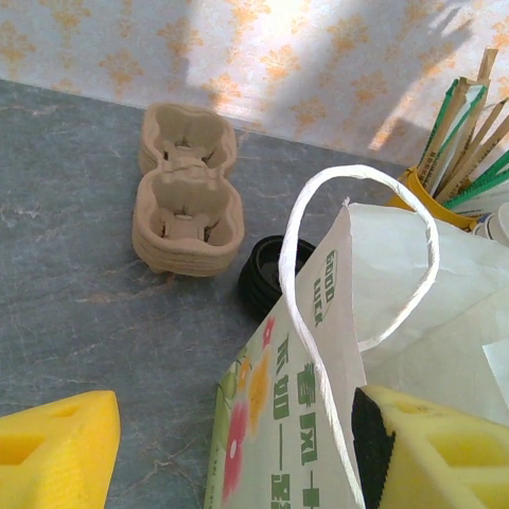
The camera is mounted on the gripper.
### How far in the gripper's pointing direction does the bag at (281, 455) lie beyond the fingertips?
6.6 centimeters.

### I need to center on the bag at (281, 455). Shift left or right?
Right.

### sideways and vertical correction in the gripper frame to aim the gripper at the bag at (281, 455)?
2.3 centimeters right, 9.8 centimeters down.

